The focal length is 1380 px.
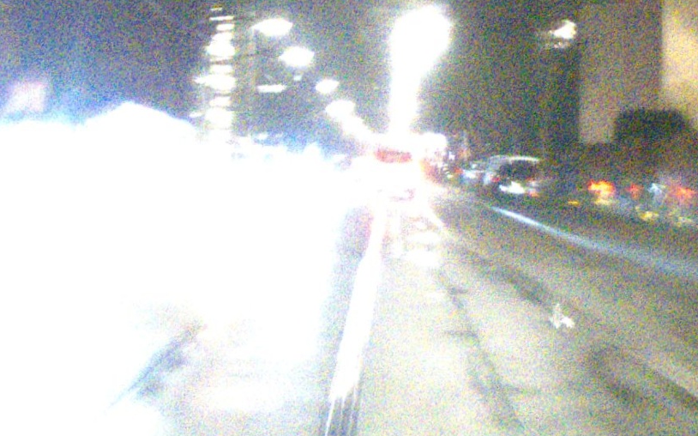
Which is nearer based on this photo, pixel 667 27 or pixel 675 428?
pixel 675 428

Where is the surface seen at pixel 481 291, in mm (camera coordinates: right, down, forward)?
(1513, 795, 15822)

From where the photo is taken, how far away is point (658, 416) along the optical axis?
26.8 feet

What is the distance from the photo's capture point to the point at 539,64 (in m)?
63.8

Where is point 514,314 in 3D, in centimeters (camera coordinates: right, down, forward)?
(163, 90, 1358)

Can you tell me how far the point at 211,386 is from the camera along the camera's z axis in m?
9.06

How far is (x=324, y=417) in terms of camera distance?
7938 millimetres

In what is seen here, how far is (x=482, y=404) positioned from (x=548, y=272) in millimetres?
9598

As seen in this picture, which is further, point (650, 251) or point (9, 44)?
point (9, 44)

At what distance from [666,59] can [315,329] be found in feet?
169

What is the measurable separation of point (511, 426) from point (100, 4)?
4490 centimetres

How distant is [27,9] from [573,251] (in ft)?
53.6

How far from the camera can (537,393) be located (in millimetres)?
8894

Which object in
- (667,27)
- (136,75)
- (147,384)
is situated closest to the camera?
(147,384)

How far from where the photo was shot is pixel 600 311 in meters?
13.9

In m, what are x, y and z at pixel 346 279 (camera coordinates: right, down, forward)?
(-0.02, 0.72, 17.12)

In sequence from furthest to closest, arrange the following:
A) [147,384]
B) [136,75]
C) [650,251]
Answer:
[136,75] → [650,251] → [147,384]

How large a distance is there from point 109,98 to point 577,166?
20208mm

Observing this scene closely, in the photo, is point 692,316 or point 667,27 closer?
point 692,316

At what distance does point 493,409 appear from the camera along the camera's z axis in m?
8.46

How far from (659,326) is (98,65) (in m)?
39.7

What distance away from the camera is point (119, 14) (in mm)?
50885

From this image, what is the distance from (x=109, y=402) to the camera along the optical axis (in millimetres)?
8530
